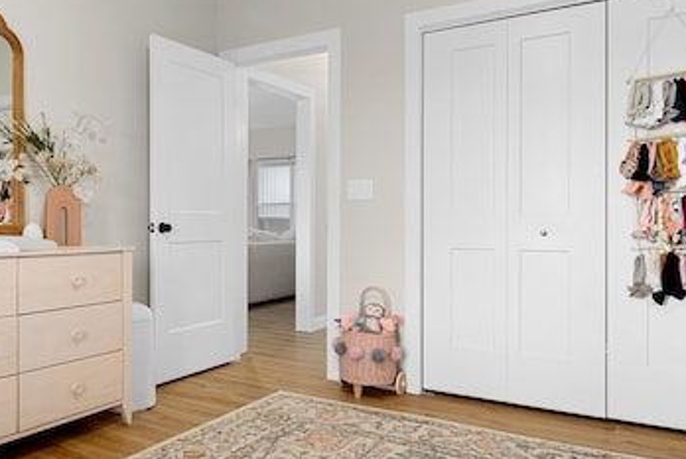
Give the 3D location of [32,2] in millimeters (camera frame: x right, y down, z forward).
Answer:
(-1476, -1080, 2800)

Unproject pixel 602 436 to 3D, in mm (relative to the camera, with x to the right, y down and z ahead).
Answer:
(1076, 866, 2931)

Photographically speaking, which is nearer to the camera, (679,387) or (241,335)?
(679,387)

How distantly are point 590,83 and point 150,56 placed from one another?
221cm

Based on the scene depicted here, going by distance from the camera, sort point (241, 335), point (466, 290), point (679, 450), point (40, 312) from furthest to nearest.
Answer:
1. point (241, 335)
2. point (466, 290)
3. point (679, 450)
4. point (40, 312)

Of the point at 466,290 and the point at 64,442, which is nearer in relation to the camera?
the point at 64,442

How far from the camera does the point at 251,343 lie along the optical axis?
184 inches

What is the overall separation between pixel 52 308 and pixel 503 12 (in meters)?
2.52

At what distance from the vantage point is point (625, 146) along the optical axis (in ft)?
9.95

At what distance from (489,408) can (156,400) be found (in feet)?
5.41

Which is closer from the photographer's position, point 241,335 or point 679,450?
point 679,450

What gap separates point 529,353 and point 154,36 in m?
2.54

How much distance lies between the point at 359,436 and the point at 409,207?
1.23 metres

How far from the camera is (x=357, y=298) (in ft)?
11.8

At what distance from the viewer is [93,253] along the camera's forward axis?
102 inches

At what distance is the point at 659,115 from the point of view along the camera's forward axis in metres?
2.94

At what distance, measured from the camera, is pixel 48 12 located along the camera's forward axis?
2.89 m

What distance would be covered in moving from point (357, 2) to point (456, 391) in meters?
2.17

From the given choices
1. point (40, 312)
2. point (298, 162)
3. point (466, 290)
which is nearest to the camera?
point (40, 312)

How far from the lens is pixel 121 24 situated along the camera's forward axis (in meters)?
3.32

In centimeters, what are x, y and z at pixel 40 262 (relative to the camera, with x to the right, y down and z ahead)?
(-118, 13, 236)

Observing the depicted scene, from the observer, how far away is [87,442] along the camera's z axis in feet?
8.44

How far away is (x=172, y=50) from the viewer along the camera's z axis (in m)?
3.45
